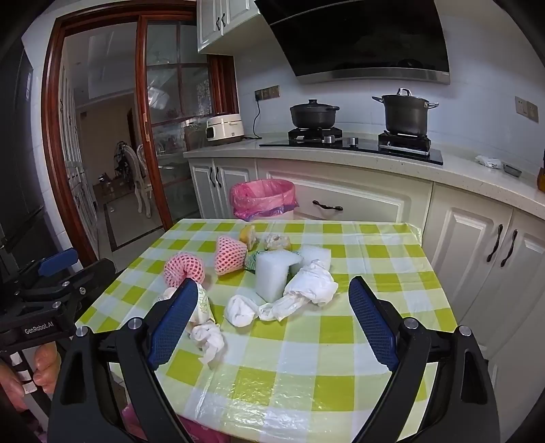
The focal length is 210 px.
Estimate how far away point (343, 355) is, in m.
0.260
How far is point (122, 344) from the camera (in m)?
0.058
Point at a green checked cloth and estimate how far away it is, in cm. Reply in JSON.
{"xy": [303, 377], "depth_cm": 23.7}
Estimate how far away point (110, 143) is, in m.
3.745
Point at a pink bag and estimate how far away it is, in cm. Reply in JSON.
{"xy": [267, 197], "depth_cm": 68.3}
